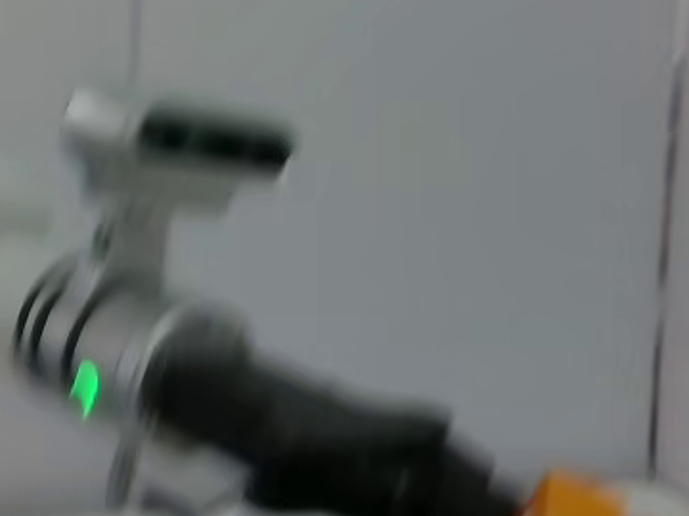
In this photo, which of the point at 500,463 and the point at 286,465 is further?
the point at 500,463

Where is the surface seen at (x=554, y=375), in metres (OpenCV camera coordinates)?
(0.174, 0.097, 0.966)

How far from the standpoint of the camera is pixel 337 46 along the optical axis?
0.867 meters

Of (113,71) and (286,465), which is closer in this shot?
(286,465)

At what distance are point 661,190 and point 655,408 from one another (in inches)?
7.43

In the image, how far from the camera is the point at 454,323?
933 mm

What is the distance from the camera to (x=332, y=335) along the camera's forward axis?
2.967 feet

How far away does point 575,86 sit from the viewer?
3.045 feet

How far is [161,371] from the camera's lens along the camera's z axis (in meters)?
0.419

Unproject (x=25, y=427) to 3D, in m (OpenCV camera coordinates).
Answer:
(-0.227, 0.120, 0.844)

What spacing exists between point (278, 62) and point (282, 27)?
0.084ft

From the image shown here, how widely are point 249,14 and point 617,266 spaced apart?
37.2 centimetres

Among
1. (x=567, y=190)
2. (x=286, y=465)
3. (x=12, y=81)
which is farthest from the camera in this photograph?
(x=567, y=190)

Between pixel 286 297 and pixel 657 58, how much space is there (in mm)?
363

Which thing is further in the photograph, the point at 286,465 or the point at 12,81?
the point at 12,81

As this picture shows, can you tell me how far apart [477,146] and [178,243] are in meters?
0.247

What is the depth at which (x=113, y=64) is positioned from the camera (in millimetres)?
821

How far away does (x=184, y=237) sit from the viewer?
85.9 centimetres

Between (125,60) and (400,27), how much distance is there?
0.689ft

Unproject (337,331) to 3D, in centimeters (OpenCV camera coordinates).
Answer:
(-0.5, 5.7, 90.5)

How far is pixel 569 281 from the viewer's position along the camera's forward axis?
0.957 m

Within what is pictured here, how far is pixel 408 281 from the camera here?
3.006ft

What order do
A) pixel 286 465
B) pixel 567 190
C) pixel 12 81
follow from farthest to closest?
pixel 567 190
pixel 12 81
pixel 286 465
